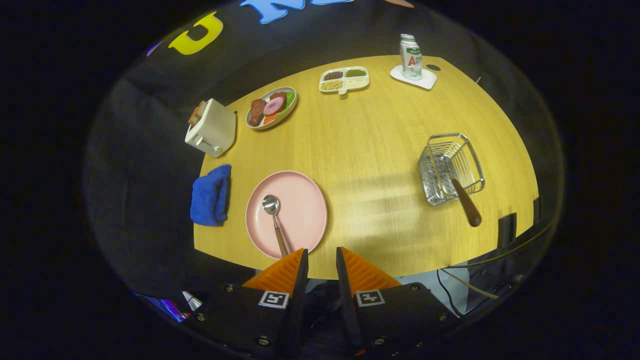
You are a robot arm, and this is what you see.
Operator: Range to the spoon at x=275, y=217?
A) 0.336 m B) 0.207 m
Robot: A
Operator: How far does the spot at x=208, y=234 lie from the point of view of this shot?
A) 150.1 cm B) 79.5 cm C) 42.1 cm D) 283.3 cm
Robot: C
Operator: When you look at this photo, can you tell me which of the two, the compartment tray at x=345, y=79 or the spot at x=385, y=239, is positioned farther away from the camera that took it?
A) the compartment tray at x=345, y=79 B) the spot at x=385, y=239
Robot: A
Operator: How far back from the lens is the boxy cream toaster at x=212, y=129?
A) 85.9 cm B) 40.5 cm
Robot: B
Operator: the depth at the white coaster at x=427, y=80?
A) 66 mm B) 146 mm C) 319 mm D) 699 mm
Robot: C
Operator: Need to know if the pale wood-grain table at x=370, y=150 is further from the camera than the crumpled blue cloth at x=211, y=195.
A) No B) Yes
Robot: A
